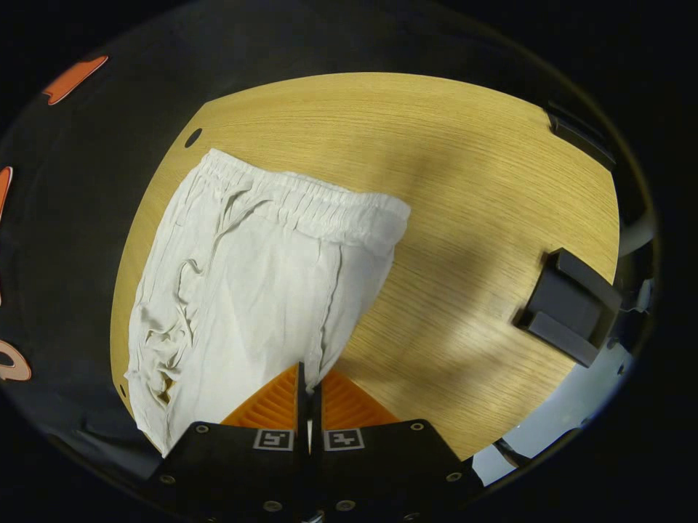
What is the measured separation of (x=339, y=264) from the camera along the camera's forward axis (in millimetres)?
145

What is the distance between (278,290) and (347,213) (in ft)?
0.259

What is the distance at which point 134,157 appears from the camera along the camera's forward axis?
0.308m

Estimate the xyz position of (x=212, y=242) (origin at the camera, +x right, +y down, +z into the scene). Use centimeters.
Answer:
(-13.0, -2.1, 19.6)

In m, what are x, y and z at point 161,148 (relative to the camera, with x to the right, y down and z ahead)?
(-0.436, -0.327, 0.364)

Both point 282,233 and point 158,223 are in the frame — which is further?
point 158,223

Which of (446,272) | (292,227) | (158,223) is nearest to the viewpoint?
(446,272)

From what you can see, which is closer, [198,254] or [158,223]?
[198,254]

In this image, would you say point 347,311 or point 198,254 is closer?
point 347,311

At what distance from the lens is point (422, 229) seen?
14.3 centimetres

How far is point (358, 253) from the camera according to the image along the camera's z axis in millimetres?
143

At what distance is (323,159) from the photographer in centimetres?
18.4

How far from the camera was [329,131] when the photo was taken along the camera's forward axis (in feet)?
0.620

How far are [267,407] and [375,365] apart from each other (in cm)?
7.6

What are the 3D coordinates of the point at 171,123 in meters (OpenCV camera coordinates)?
(-0.406, -0.401, 0.347)

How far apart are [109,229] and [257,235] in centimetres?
50.0

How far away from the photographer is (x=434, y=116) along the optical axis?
6.05 inches

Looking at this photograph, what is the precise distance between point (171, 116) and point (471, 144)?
0.623 metres

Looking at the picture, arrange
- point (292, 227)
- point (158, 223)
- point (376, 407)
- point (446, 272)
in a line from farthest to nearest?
point (158, 223)
point (292, 227)
point (446, 272)
point (376, 407)

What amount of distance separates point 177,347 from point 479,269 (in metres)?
0.304

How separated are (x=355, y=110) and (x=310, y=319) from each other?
0.216 meters

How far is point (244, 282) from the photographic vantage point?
0.570ft

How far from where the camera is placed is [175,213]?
0.830 ft
